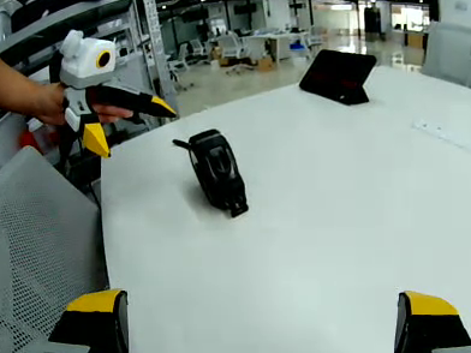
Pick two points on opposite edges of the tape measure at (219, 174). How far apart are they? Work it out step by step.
True size ≈ 11.3 cm
Edge pixels: (196, 135), (242, 212)
Size in pixels = sqrt((242 - 196)^2 + (212 - 135)^2) = 90 px
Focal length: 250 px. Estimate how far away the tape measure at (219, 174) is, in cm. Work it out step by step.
Depth = focal length * true size / size in pixels = 250 * 11.3 / 90 = 31.4 cm
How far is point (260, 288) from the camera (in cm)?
21.2
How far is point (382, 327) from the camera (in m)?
0.160
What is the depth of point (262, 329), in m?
0.178
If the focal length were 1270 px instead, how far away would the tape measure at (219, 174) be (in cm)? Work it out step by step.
Depth = focal length * true size / size in pixels = 1270 * 11.3 / 90 = 159.5 cm
